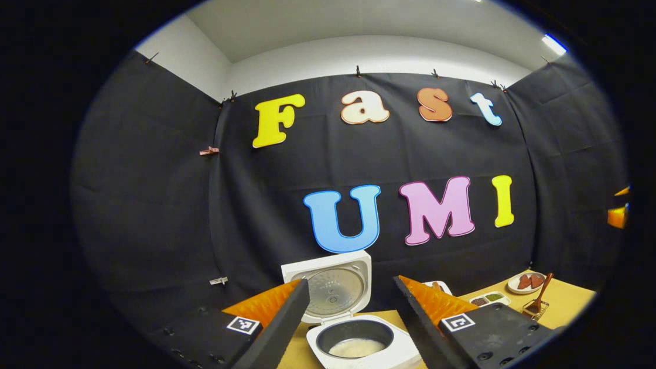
**Question:** Tell me: point <265, 69> or point <344, 324>, which is nearer the camera?
1) point <265, 69>
2) point <344, 324>
**Answer:** 2

**Question:** farther from camera: point <465, 191> or point <462, 310>?
1) point <465, 191>
2) point <462, 310>
**Answer:** 1

**Question:** For this image, is point <201, 255> less than 30cm away from the camera?
1) Yes
2) No
**Answer:** 2

**Question:** Report the depth value at point <473, 143>.
1) 186.0cm
2) 69.4cm
3) 113.6cm
**Answer:** 2

**Question:** How far does the camera sit from point <294, 162>?
1) 223.0cm
2) 85.3cm
3) 137.9cm
4) 360.7cm
**Answer:** 2

**Question:** Estimate how far point <201, 255> lies from point <294, 162> in the physical scene.
1) 205.0cm
2) 67.4cm
3) 141.5cm
4) 97.6cm
**Answer:** 2

